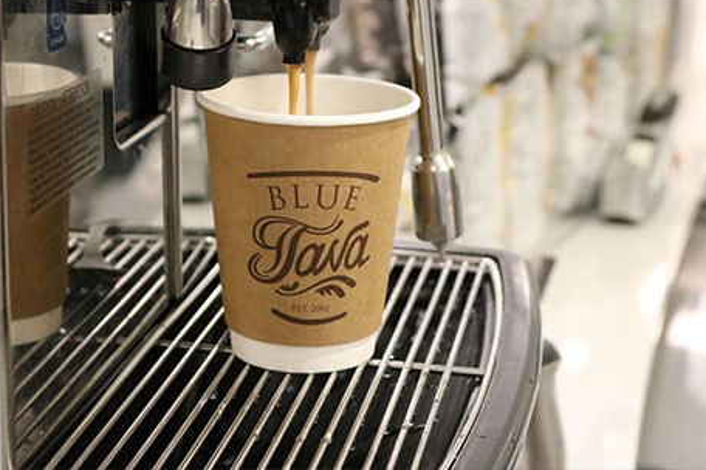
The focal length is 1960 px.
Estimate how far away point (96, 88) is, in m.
0.73
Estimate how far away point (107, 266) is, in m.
0.77
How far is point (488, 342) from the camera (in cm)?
76.3
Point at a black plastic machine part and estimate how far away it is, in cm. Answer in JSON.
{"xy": [198, 65], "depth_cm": 66.0}
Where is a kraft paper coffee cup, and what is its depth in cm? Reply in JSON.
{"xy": [307, 214], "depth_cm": 70.2}
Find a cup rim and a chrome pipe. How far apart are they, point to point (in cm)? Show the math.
Cup rim: at (313, 118), depth ~ 69.3 cm
Chrome pipe: at (423, 76), depth ~ 74.9 cm
Gap across the image ~ 4.5 cm
Depth gap = 74.9 - 69.3 = 5.6 cm
Straight-line distance = sqrt(gap across the image**2 + depth gap**2) = sqrt(4.5**2 + 5.6**2) = 7.2 cm
